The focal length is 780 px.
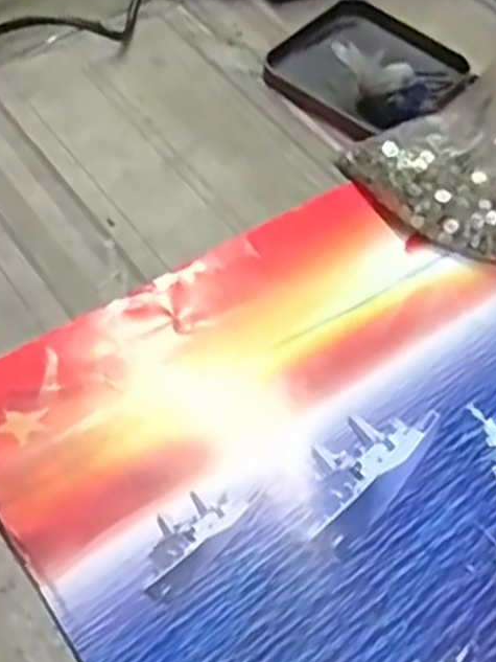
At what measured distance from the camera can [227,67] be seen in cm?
49.3

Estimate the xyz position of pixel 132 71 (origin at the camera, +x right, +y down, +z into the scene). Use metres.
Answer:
(-0.072, -0.160, 0.481)

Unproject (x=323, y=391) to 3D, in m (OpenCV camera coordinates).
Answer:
(0.034, 0.028, 0.351)

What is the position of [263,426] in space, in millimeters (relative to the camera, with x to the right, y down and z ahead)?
(7, 42, 337)

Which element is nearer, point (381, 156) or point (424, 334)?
point (424, 334)

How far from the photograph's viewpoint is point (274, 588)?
11.63 inches

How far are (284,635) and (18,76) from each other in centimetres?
35.9

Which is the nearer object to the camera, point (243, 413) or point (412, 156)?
point (243, 413)

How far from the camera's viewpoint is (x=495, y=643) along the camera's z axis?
293 mm

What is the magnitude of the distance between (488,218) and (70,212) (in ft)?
0.714

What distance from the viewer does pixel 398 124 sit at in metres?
0.443

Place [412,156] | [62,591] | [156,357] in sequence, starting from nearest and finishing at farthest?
[62,591] < [156,357] < [412,156]

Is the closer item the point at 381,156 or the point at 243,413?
the point at 243,413

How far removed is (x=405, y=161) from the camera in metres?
0.417

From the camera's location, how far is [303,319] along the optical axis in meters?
0.374

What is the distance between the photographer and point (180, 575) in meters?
0.295

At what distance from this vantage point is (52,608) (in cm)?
28.4

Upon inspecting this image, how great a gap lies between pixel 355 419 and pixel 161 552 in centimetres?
10.3

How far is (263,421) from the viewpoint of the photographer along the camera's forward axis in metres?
0.339

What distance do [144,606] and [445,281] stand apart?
21.9 centimetres

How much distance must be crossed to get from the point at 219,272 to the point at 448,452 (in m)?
0.141

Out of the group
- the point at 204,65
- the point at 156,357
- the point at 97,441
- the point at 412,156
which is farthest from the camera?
the point at 204,65

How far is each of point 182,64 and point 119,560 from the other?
1.056 ft
